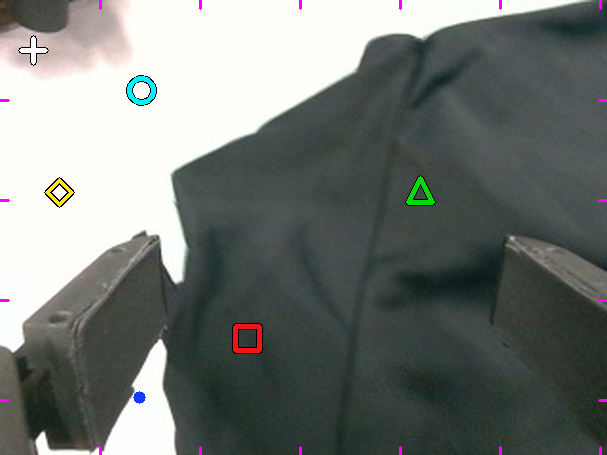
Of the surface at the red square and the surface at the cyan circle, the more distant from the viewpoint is the surface at the cyan circle.
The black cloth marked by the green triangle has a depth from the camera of 14.9 cm.
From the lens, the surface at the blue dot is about 13.0 cm away.
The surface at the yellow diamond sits 16.3 cm from the camera.
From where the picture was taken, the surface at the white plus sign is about 19.8 cm away.
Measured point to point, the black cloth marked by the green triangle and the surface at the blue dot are 11.8 cm apart.
